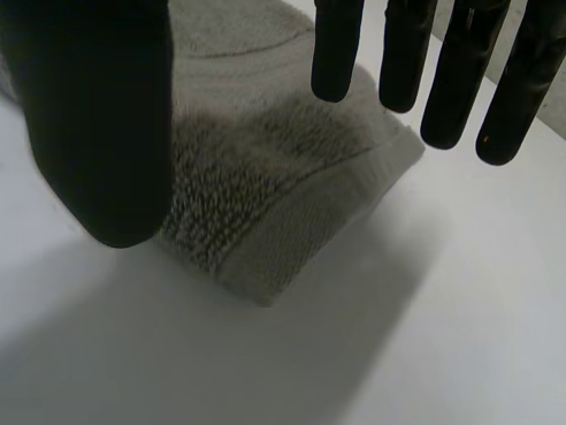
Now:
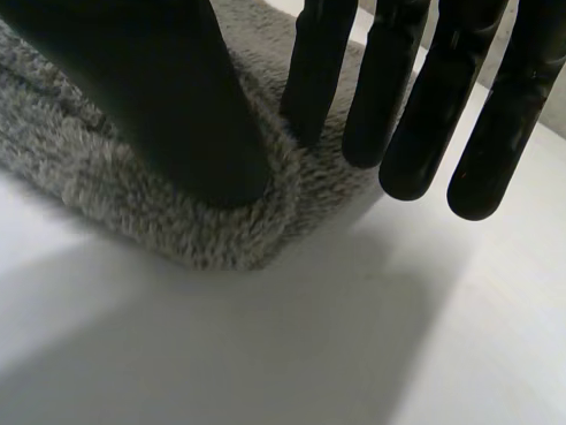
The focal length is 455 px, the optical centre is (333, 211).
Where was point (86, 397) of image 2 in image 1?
out of view
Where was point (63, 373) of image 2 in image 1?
out of view
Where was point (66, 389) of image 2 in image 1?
out of view
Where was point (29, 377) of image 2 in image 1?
out of view
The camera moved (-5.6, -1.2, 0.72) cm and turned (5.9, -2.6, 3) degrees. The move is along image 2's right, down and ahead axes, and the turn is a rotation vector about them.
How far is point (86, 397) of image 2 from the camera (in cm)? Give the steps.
Match in image 1: out of view, so can't triangulate
Depth by eye ≈ 17.3 cm
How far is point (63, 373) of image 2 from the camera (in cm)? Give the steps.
Match in image 1: out of view, so can't triangulate
Depth by eye ≈ 17.6 cm
